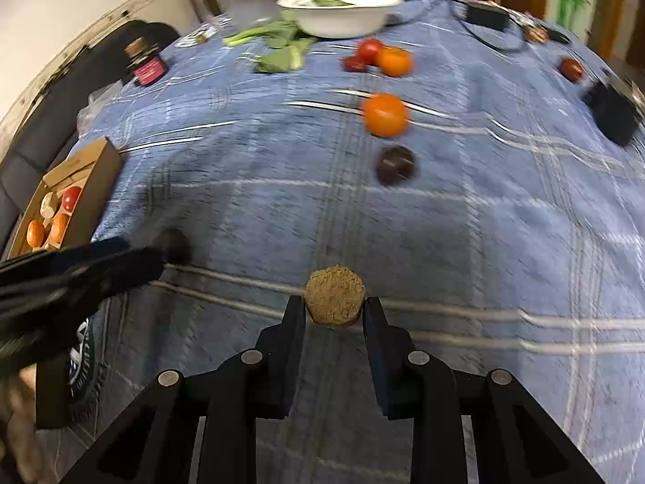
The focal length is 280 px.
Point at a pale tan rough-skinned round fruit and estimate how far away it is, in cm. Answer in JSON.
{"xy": [334, 294], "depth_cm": 11.6}
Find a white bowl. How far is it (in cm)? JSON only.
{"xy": [363, 18], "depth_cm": 24.4}
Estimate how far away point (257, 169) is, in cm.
19.4
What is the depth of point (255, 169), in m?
0.19
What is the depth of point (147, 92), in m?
0.34
